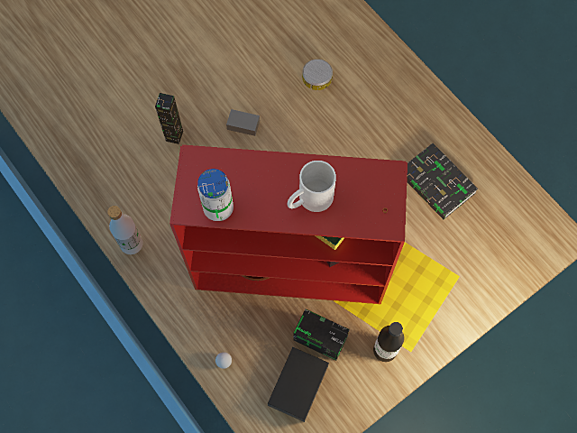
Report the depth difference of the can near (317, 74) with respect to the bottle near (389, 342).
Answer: 0.4 metres
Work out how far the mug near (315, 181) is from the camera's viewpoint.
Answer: 1.7 metres
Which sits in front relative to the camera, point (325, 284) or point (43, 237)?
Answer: point (325, 284)
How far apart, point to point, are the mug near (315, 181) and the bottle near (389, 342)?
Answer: 0.5 metres
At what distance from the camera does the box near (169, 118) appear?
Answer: 2.2 metres
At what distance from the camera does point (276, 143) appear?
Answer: 2.3 metres
